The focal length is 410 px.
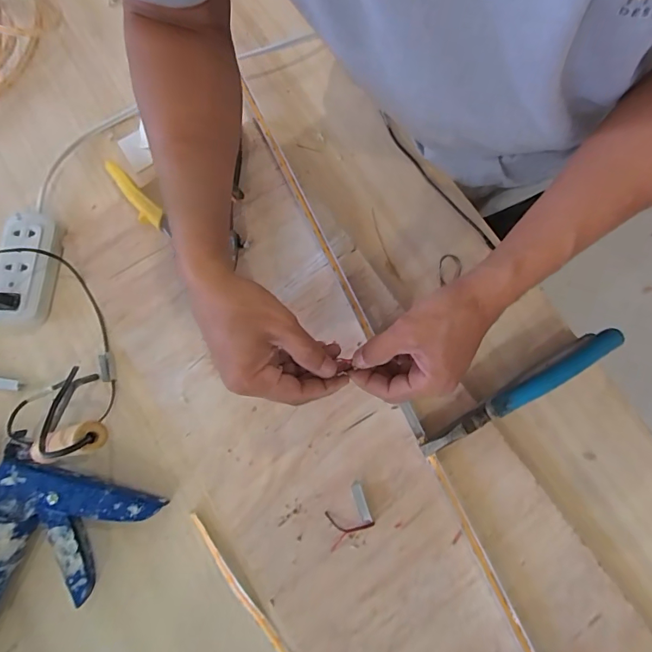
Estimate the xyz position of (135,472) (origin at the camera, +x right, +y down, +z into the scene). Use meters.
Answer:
(-0.183, 0.141, 0.440)

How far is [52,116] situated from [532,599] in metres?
0.736

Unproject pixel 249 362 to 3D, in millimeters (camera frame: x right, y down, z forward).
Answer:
(-52, 24, 305)

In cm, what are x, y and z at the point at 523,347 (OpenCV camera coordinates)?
(20.1, 2.0, 40.4)

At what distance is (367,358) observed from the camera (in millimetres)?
329

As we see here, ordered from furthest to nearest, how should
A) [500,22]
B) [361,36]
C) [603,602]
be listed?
[603,602], [361,36], [500,22]

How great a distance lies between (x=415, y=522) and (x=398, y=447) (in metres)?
0.066

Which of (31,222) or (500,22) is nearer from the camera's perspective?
(500,22)

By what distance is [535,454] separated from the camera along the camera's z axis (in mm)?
386

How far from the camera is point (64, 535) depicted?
405 mm

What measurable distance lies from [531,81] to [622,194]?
0.325 feet

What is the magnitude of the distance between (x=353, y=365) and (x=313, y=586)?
206mm

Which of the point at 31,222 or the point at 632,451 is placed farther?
the point at 31,222

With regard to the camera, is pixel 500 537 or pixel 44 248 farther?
pixel 44 248

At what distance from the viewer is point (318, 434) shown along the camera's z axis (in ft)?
1.351

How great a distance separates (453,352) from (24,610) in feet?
1.490

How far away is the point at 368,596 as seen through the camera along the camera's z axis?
1.255 ft

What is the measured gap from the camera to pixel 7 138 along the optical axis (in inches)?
20.37

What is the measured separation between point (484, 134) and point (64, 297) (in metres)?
0.462

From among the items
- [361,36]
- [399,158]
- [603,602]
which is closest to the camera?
[361,36]

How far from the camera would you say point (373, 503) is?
1.289 ft

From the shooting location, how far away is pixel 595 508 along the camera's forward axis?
372 millimetres

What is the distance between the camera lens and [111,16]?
1.750ft
